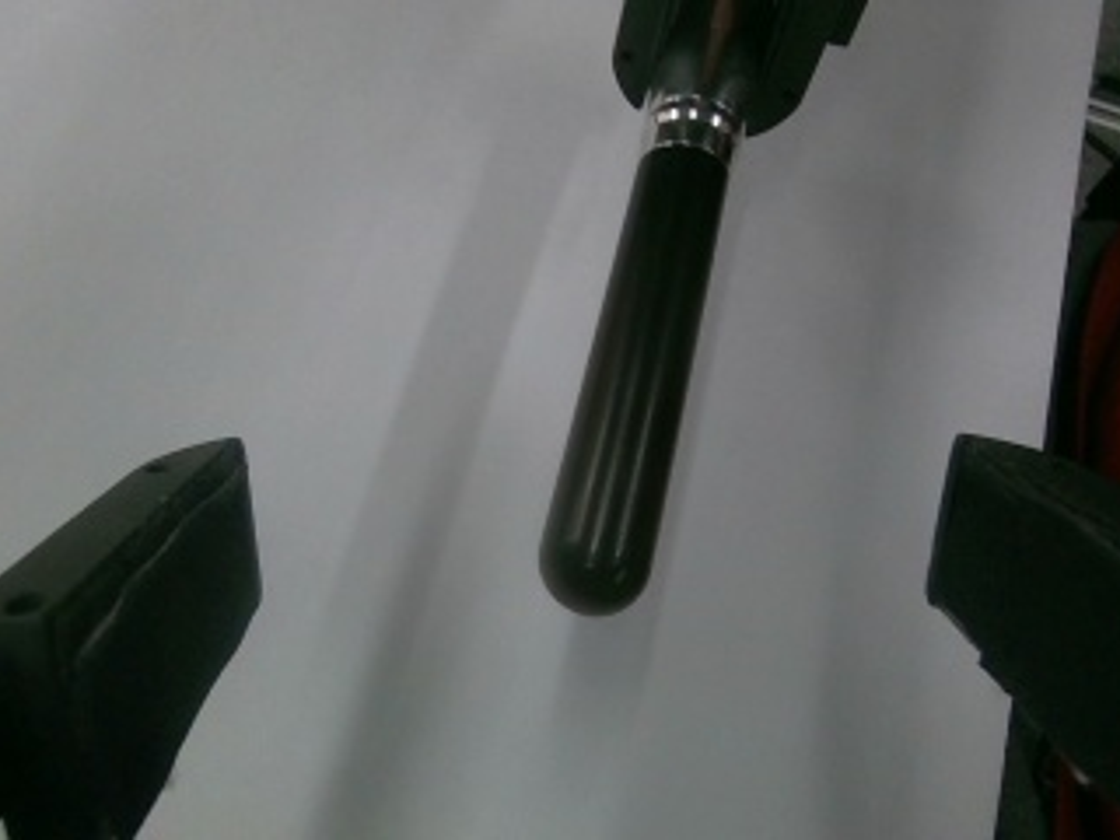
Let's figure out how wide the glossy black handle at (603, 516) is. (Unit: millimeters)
14 mm

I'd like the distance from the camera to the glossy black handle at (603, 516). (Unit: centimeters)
11 cm

